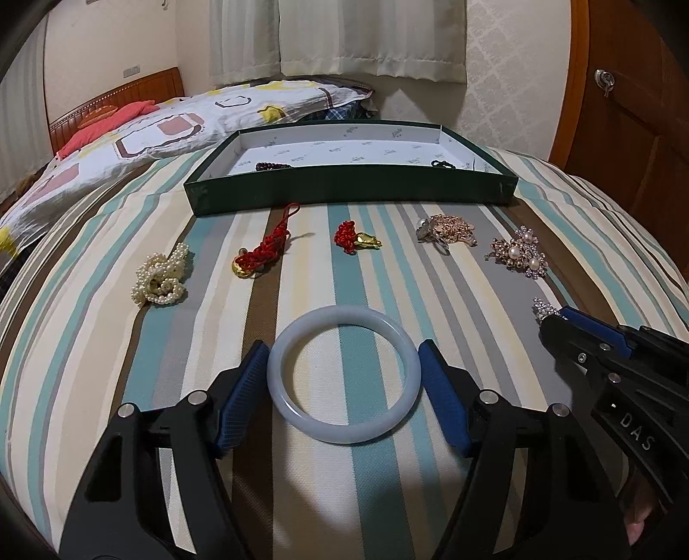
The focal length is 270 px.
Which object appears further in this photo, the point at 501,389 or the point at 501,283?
the point at 501,283

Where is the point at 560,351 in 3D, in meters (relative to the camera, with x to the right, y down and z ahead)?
(0.124, 0.042, 0.111)

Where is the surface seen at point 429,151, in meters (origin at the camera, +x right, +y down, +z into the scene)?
(0.126, -0.189, 0.351)

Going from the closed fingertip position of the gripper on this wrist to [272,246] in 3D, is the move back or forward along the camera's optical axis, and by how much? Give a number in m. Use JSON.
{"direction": "forward", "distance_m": 0.042}

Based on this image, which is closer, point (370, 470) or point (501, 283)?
point (370, 470)

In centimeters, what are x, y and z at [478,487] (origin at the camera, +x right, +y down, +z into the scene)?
(3.0, 4.7, 4.0)

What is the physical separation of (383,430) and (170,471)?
0.098 metres

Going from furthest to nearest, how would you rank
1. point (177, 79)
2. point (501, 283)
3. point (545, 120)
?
point (177, 79), point (545, 120), point (501, 283)

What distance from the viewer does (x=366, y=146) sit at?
1.156 feet

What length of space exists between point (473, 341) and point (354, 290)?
75 millimetres

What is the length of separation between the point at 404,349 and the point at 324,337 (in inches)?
1.58

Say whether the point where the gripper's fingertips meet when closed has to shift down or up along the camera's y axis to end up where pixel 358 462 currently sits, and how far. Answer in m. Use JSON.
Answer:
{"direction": "down", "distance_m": 0.039}

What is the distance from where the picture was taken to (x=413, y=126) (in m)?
0.366

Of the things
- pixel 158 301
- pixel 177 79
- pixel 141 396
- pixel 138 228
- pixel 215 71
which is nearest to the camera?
pixel 141 396

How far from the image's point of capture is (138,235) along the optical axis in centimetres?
20.2

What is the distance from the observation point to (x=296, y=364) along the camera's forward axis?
0.397ft

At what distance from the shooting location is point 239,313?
0.141 m

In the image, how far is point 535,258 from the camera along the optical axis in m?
0.164

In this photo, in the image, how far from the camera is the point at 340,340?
0.131 m

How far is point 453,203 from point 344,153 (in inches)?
6.62

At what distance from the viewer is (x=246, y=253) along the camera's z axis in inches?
6.48

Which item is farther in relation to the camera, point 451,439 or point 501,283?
point 501,283

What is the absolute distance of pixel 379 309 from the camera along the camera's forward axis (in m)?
0.145

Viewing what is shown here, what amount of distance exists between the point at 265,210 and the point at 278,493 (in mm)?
210

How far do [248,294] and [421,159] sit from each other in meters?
0.289

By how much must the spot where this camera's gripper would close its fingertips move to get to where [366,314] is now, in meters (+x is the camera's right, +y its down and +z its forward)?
(0.011, -0.016, 0.005)

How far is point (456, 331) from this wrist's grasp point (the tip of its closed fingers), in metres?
0.062
